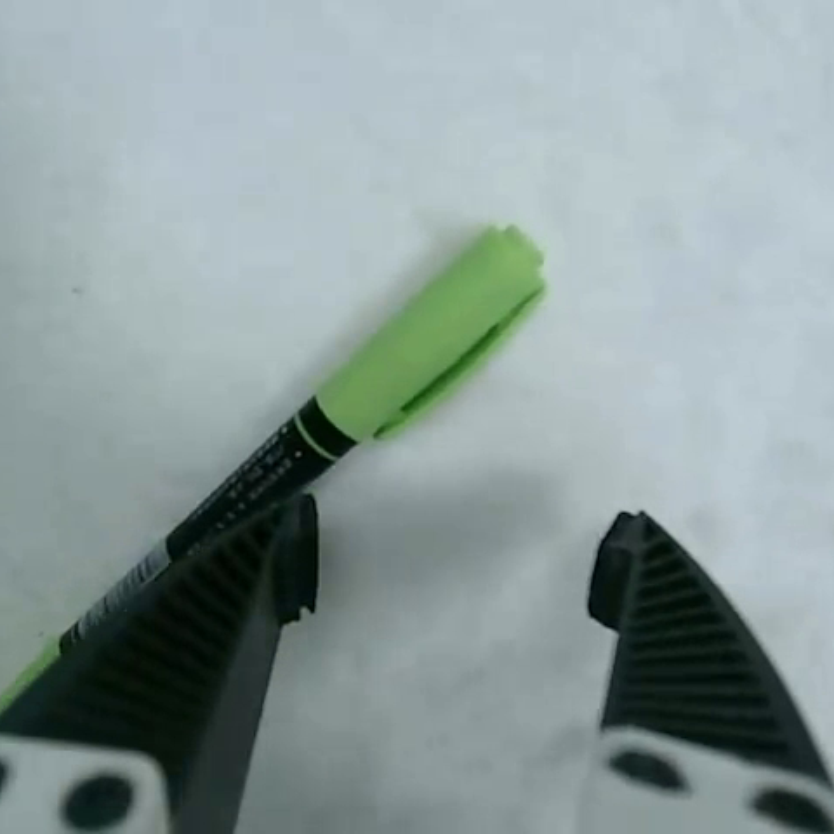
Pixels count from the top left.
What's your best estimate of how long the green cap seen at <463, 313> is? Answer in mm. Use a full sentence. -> Along its longest axis, the green cap seen at <463, 313> measures 44 mm.
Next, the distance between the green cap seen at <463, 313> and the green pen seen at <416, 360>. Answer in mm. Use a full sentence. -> Taking depth into account, the green cap seen at <463, 313> and the green pen seen at <416, 360> are 11 mm apart.
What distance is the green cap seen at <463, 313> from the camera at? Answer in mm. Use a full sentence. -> The estimated depth of the green cap seen at <463, 313> from the camera is 125 mm.
